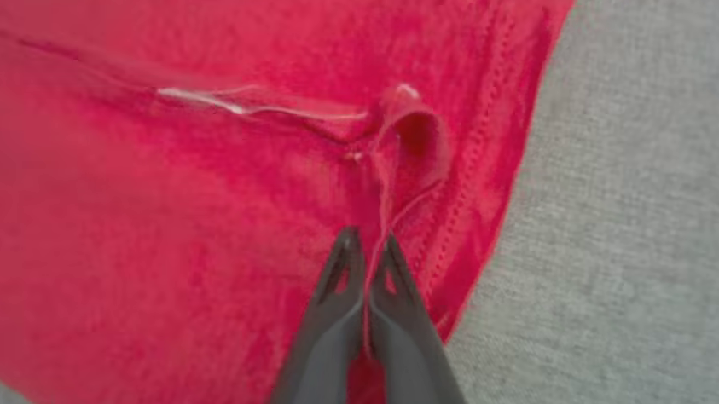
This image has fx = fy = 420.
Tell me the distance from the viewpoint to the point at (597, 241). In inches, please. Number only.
4.3
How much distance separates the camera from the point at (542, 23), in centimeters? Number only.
12.0
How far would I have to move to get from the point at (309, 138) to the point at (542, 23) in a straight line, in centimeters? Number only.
7.5
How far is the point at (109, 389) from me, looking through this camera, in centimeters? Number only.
10.8
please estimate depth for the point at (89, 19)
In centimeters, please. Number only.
14.0
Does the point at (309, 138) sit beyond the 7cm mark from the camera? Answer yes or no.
Yes.
